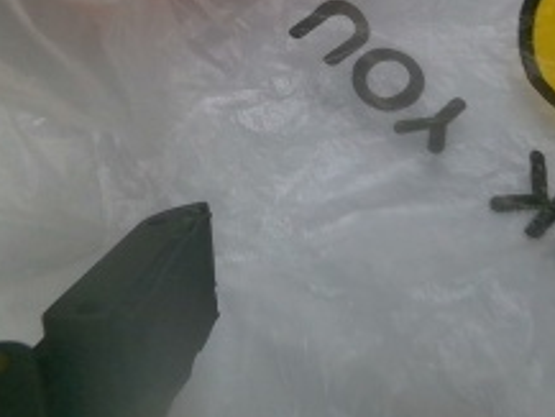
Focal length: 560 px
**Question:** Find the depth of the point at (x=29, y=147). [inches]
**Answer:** Roughly 8.9 in.

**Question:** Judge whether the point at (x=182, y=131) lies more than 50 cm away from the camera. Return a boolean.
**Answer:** False

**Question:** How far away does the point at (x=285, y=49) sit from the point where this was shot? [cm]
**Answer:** Roughly 23.3 cm.

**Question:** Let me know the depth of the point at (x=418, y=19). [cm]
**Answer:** Roughly 23.2 cm.

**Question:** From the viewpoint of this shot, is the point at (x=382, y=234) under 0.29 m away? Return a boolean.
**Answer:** True

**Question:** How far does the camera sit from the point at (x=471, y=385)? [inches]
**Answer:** Roughly 6.0 in.

